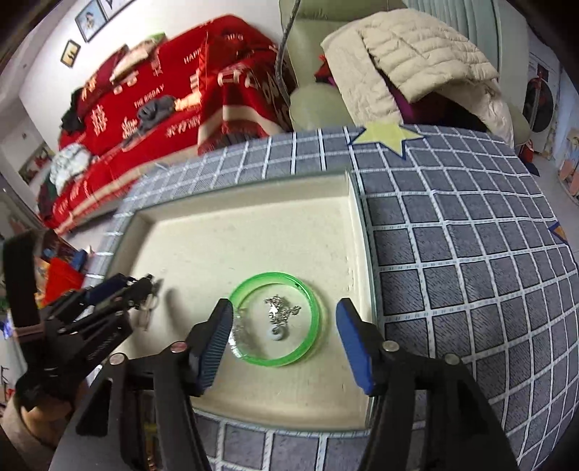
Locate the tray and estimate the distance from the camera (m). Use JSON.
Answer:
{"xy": [253, 224], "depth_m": 0.232}

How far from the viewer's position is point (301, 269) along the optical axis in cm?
19.1

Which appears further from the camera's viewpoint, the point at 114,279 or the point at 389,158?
the point at 389,158

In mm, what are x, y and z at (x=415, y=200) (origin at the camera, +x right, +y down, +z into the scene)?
(138, -50, 200)

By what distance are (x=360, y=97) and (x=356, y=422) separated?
0.59 meters

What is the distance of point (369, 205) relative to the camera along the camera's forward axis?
0.21 metres

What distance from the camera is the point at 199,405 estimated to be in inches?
5.53

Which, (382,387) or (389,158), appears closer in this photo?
(382,387)

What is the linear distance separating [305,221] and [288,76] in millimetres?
1319

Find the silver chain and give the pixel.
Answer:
(279, 313)

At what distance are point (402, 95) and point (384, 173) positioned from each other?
0.33 meters

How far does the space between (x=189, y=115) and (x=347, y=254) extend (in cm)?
103.7

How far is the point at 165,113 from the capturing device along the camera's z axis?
973 millimetres

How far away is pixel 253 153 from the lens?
1.033ft

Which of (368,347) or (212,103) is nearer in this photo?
(368,347)

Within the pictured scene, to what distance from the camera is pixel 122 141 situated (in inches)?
50.34

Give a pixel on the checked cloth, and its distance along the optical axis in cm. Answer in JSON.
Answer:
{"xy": [470, 253], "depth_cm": 15.2}

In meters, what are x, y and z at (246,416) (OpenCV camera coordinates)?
(-0.028, 0.126, 0.130)

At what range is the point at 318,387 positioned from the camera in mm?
134

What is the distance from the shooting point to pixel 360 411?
11.6 cm
